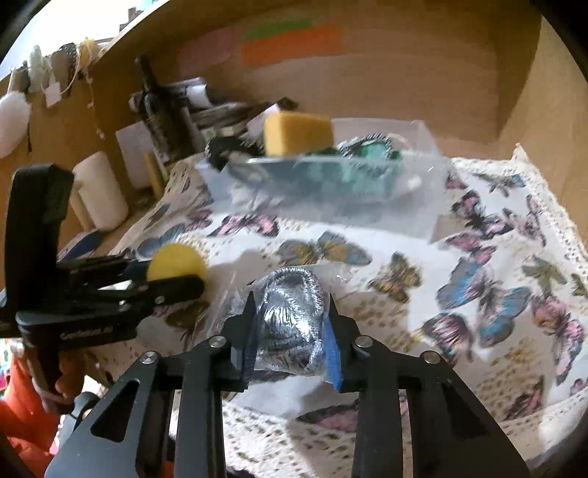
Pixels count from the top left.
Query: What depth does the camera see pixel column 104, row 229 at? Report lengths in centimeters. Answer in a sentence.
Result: The camera sees pixel column 104, row 229 at a depth of 33.3 cm.
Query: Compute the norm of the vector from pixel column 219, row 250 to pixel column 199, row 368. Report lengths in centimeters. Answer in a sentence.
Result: The actual distance between pixel column 219, row 250 and pixel column 199, row 368 is close to 16.6 cm.
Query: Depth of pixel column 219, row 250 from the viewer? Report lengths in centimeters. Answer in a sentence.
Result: The range from the camera to pixel column 219, row 250 is 22.0 cm.
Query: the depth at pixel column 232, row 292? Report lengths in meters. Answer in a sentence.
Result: Measured from the camera, pixel column 232, row 292 is 0.177 m away.
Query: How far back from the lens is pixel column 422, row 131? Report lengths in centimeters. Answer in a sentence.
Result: Relative to the camera, pixel column 422, row 131 sits at a depth of 22.0 cm.
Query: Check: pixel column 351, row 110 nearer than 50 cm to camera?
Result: Yep.
